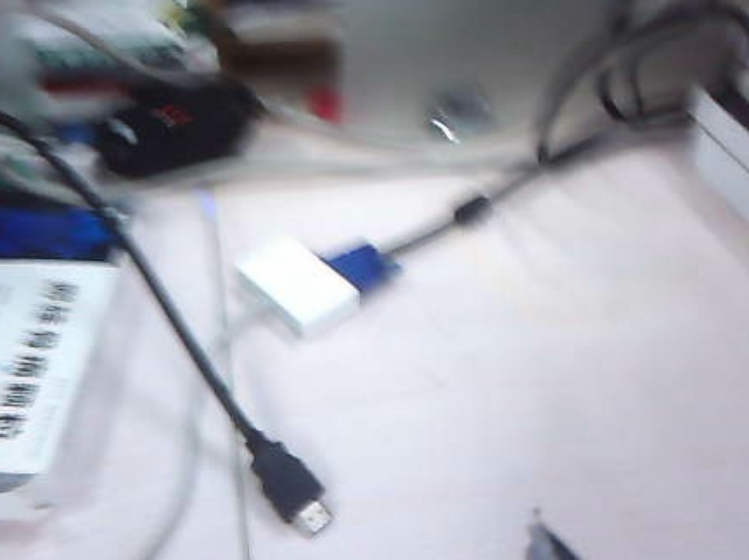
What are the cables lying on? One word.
table
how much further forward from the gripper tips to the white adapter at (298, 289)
29.1 cm
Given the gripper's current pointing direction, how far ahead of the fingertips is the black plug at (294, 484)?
17.1 cm
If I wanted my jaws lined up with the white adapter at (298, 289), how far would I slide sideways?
right by 0.6 cm
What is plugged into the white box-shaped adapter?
a blue connector
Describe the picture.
A blurry view of a pale tabletop with a black cable ending in a metal-tipped plug, a white adapter joined to a blue connector, and assorted clutter and cables behind.
